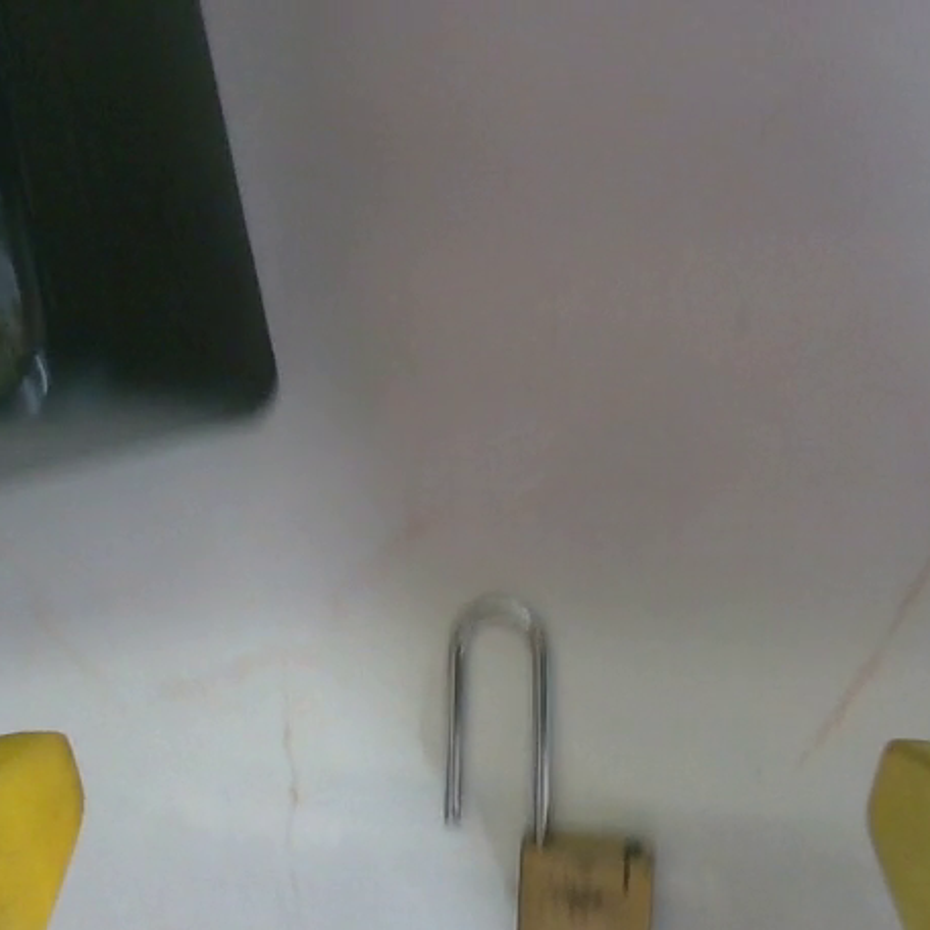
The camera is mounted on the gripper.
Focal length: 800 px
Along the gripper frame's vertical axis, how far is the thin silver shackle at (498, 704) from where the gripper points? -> Down 6.0 centimetres
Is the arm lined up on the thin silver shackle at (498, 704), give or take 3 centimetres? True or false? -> False
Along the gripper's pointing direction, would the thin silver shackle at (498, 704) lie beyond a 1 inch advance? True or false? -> True
